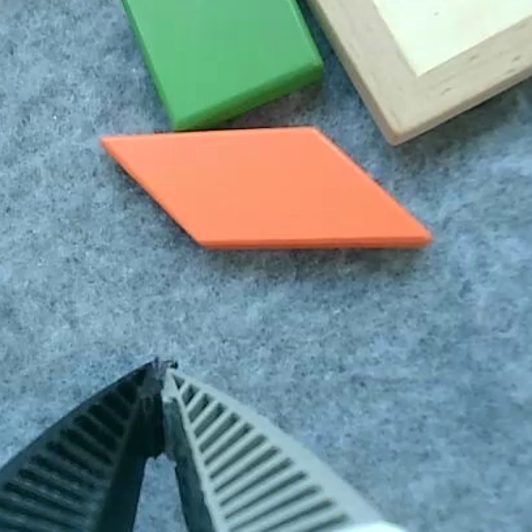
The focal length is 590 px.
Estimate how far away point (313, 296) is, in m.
0.13
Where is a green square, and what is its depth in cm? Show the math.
Position in the image: (222, 43)
Opposite edges: (148, 67), (299, 5)
Apparent size = √((299 − 148)² + (67 − 5)²) = 163 px
True size ≈ 3.5 cm
Depth = focal length × true size / apparent size = 590 × 3.5 / 163 = 12.7 cm
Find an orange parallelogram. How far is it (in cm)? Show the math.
Position in the image: (268, 186)
Opposite edges: (265, 129), (267, 249)
Apparent size = √((267 − 265)² + (249 − 129)²) = 120 px
True size ≈ 2.5 cm
Depth = focal length × true size / apparent size = 590 × 2.5 / 120 = 12.3 cm
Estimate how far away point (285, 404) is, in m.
0.13
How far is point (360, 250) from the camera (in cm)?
13.0
